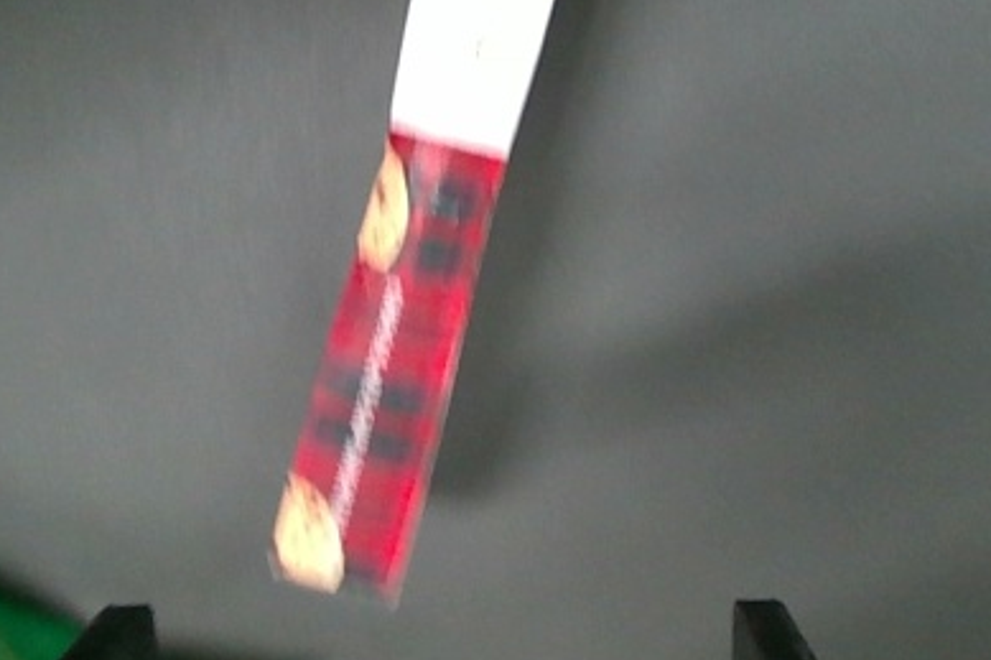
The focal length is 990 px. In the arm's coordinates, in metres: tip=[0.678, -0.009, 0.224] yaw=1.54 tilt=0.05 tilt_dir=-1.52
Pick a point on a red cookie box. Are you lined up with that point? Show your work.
Red cookie box: pixel (429, 184)
Going straight down, the gripper lands at: (499, 350)
Gap right in the image ≈ -0.014 m
Gap up in the image ≈ 0.063 m
Image right, in the arm's axes = (cos(yaw), sin(yaw)) = (cos(1.54), sin(1.54)) = (0.031, 1.000)
Image up, in the arm's axes = (-sin(yaw), cos(yaw)) = (-1.000, 0.031)
Move = gap right × image right + gap up × image up = -0.014 × (0.031, 1.000) + 0.063 × (-1.000, 0.031) = (-0.063, -0.012) m
Goal = tip + move = (0.678, -0.009) + (-0.063, -0.012) = (0.615, -0.021) m
Distance to move = √((-0.063)² + (-0.012)²) = 0.064 m
Lined up (within 0.02 m)? 0.064 ≥ 0.02, so no
